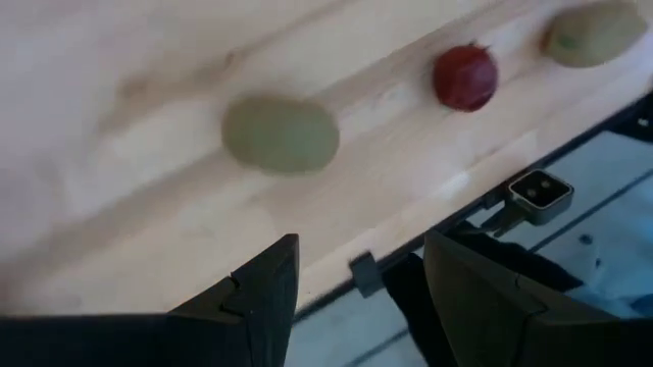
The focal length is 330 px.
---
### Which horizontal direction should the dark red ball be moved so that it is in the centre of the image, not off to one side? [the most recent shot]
Left

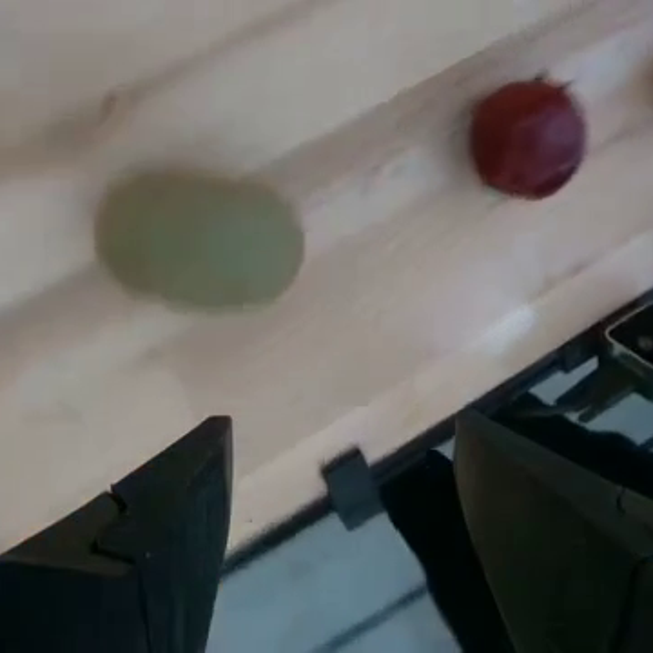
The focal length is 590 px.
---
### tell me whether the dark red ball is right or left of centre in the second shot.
Right

